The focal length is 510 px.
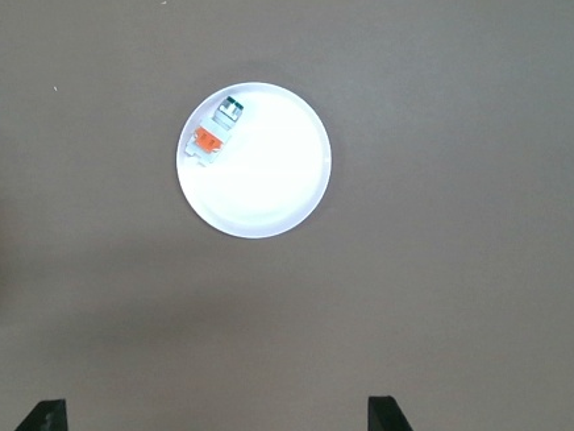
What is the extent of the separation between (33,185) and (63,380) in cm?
25.6

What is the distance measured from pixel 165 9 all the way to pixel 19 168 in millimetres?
265

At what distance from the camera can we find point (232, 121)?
59.5cm

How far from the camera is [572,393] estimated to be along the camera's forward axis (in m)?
0.679

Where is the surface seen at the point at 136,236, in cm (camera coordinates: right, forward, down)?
(-19.0, 62.9, 2.7)

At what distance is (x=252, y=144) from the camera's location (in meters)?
0.622

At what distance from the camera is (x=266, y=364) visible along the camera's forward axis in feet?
2.147

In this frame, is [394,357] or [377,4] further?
[394,357]

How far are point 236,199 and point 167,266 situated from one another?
12.2 cm

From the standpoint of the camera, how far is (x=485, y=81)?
2.069ft

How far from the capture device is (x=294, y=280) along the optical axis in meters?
0.645

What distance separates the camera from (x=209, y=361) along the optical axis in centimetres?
65.0

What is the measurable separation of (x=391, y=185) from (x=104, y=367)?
434mm

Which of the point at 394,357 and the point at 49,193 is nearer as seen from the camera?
the point at 49,193

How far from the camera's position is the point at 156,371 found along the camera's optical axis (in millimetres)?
648

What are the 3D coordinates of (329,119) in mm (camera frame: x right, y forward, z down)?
(51, 626, -117)

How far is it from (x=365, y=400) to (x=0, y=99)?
0.596 meters

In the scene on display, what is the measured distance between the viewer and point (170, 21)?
604 millimetres

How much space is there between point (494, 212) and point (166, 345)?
1.462 ft

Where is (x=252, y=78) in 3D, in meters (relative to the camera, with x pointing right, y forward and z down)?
(-0.043, 0.616, -0.165)
